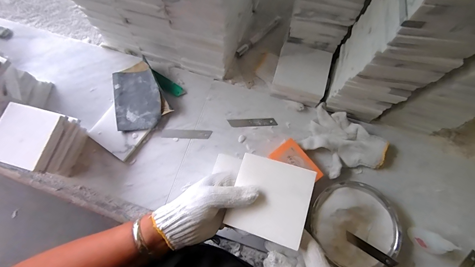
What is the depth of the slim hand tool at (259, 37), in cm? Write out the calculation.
Opposite edges: (235, 56), (280, 17)
Actual size across the line of sight: about 14.2 cm
Size in pixels = sqrt((280 - 235)^2 + (56 - 17)^2) = 60 px
Focal length: about 240 px
Distance = focal length * actual size / size in pixels = 240 * 14.2 / 60 = 56.8 cm
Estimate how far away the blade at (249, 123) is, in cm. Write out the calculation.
Opposite edges: (228, 123), (276, 122)
Actual size across the line of sight: about 10.1 cm
Size in pixels = sqrt((276 - 228)^2 + (123 - 122)^2) = 48 px
Distance = focal length * actual size / size in pixels = 240 * 10.1 / 48 = 50.5 cm
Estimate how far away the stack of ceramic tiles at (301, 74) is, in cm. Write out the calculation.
Opposite edges: (309, 47), (294, 101)
Actual size across the line of sight: about 11.6 cm
Size in pixels = sqrt((309 - 294)^2 + (101 - 47)^2) = 56 px
Distance = focal length * actual size / size in pixels = 240 * 11.6 / 56 = 49.7 cm
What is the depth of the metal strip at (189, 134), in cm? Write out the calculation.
Opposite edges: (161, 133), (210, 134)
Actual size across the line of sight: about 10.4 cm
Size in pixels = sqrt((210 - 161)^2 + (134 - 133)^2) = 49 px
Distance = focal length * actual size / size in pixels = 240 * 10.4 / 49 = 50.9 cm
